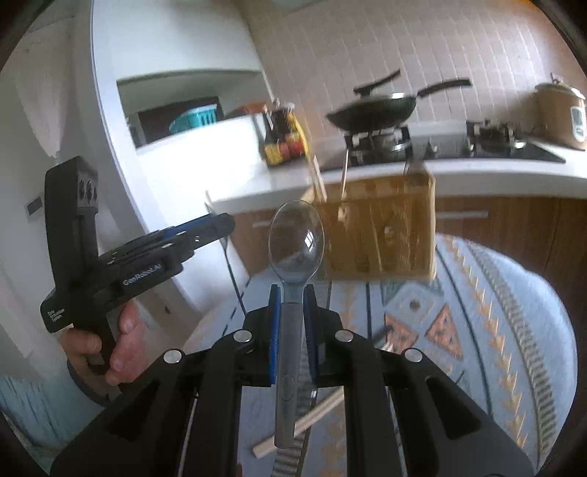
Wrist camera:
If I'm looking through this camera, how far away is the patterned tablecloth at 477,323? No need to be exact. Tell me briefly. 194 millimeters from the camera.
distance from the point at 443,190 to the patterned tablecloth at 477,323? No need to be exact. Tell me briefly. ~269 millimeters
Is the point at 168,264 or the point at 278,73 the nearer one? Answer in a sentence. It looks like the point at 168,264 is nearer.
